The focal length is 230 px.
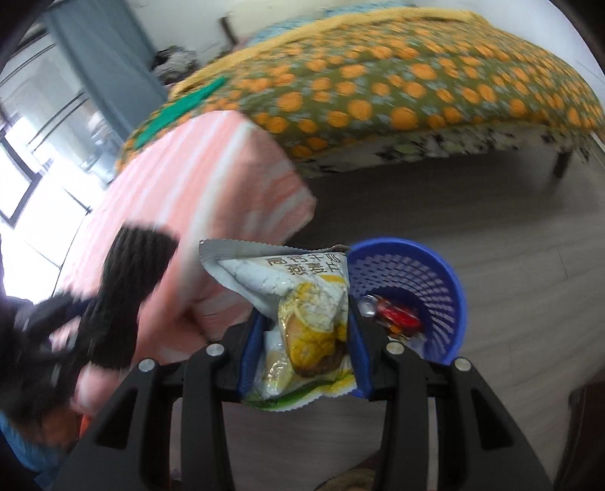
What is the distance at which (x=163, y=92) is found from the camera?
4.829 ft

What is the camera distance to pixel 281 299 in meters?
0.100

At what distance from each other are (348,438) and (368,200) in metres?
0.718

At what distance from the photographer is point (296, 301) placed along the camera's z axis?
0.097 meters

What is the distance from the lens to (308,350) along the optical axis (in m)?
0.088

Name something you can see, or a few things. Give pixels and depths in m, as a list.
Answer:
- snack wrapper (303,302): 0.097 m

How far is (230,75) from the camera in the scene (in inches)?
25.40

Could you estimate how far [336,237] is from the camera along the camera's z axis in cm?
72.3

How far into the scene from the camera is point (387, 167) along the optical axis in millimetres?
792

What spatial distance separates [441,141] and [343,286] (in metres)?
0.600

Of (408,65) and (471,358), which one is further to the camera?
(471,358)

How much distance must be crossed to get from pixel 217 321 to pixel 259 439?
47.5 cm

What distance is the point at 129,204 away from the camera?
0.348m

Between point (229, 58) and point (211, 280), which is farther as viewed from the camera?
point (229, 58)

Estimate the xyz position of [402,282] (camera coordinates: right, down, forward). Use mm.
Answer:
(214, 69, 461)

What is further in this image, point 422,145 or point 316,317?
point 422,145

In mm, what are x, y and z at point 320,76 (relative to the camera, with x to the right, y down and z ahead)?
(38, -373, 399)

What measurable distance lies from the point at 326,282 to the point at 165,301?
0.159 metres
